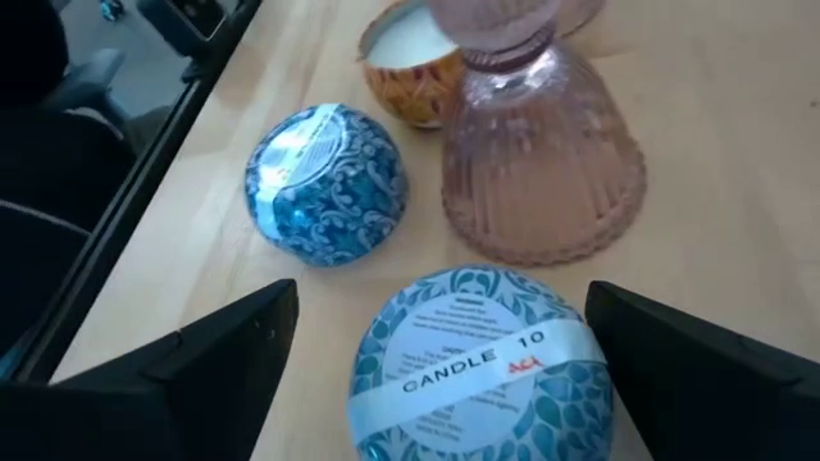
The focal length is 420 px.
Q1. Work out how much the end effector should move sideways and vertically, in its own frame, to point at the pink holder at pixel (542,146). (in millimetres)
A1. 26 millimetres right, 37 millimetres up

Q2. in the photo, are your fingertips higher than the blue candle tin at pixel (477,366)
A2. yes

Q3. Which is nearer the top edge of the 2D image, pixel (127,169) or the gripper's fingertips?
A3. pixel (127,169)

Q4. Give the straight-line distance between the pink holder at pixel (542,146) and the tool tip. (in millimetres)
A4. 49 millimetres

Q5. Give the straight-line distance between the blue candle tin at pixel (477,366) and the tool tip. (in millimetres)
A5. 30 millimetres

